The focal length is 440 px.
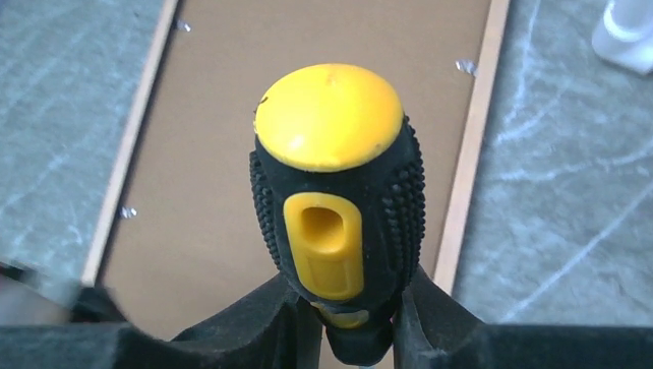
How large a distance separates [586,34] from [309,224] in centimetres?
36.8

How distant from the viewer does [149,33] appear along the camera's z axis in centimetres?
49.4

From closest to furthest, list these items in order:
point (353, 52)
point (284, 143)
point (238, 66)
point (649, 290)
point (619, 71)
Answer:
point (284, 143) → point (649, 290) → point (619, 71) → point (353, 52) → point (238, 66)

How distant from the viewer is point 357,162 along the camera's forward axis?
6.2cm

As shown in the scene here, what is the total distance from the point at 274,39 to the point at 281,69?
33 millimetres

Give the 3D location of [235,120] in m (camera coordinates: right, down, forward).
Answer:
(-0.083, -0.059, 0.425)

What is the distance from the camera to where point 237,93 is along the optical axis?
1.408ft

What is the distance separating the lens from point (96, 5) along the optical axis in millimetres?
527

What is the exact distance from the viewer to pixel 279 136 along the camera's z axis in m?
0.064

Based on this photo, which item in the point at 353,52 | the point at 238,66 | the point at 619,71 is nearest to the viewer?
the point at 619,71

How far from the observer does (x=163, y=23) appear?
47.0 cm

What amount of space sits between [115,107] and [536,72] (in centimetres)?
41.6

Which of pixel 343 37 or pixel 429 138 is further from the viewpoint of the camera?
pixel 343 37

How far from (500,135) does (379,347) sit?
0.282m

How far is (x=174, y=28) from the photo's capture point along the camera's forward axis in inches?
18.57

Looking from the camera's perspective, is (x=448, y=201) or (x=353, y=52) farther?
(x=353, y=52)

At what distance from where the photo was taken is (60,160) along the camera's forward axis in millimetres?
500

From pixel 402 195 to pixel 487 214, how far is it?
294 mm

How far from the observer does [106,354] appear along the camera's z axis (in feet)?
0.114

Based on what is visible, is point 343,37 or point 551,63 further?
point 343,37

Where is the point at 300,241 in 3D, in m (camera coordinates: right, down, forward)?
(-0.004, 0.009, 0.072)

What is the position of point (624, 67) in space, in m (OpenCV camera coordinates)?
(0.235, -0.093, 0.325)

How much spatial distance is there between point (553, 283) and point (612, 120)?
13.5 centimetres
